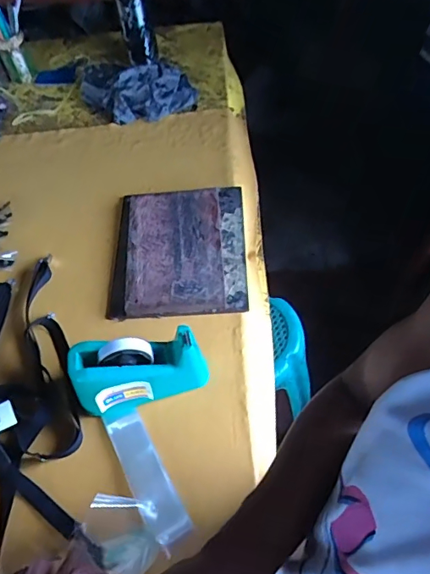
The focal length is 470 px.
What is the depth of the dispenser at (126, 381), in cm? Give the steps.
Edges: (72, 386), (200, 348)
True size ≈ 20.5 cm
Apparent size = sqrt((200 - 72)^2 + (386 - 348)^2) = 134 px
Depth = focal length * true size / apparent size = 470 * 20.5 / 134 = 71.9 cm
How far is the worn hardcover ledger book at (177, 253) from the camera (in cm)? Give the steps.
Edges: (111, 273), (246, 273)
True size ≈ 25.9 cm
Apparent size = 246 - 111 = 135 px
Depth = focal length * true size / apparent size = 470 * 25.9 / 135 = 90.2 cm
